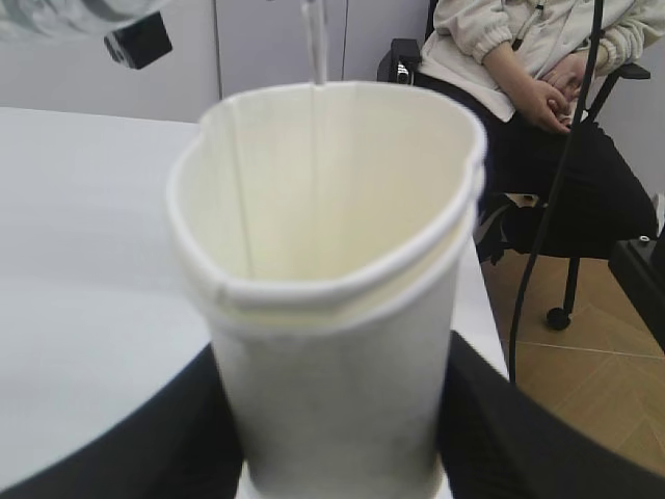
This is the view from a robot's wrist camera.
(1) depth of the spot at pixel 17,408
(Unit: inches)
Solution: 10.5 inches
(2) Ranking the spot at pixel 514,458 and the spot at pixel 620,246 by distance from the camera, which comes out farther?
Solution: the spot at pixel 620,246
(3) Depth to the spot at pixel 298,439, please. (Unit: inches)
Solution: 3.4 inches
